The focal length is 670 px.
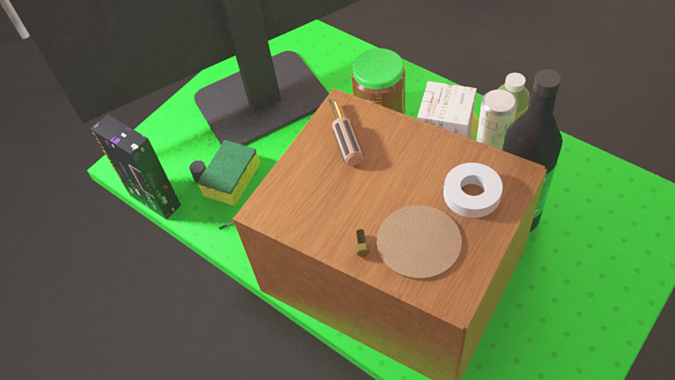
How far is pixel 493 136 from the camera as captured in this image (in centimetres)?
105.1

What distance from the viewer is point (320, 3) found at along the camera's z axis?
3.776 ft

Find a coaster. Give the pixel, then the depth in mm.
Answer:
(419, 242), 807 mm

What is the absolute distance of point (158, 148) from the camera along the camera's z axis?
3.943 ft

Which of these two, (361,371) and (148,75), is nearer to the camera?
(148,75)

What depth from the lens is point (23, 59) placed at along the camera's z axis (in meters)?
2.31

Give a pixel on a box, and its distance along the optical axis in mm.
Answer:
[136,165], 989 mm

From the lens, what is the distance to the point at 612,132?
191.5cm

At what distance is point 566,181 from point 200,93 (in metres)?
0.67

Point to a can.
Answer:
(496,117)

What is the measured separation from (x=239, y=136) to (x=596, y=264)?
624 millimetres

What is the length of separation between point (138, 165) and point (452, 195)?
0.47m

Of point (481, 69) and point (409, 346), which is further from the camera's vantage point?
point (481, 69)

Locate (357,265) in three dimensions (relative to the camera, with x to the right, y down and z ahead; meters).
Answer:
(0.024, 0.090, 0.801)

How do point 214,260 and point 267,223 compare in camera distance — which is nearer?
point 267,223

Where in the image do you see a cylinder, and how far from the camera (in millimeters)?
(197,170), 1125 millimeters

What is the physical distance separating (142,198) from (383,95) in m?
0.43

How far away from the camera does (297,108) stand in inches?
47.82

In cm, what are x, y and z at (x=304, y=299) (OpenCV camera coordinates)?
(-4.6, 15.4, 94.2)

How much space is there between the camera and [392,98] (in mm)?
1092

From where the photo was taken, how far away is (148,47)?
3.403 feet
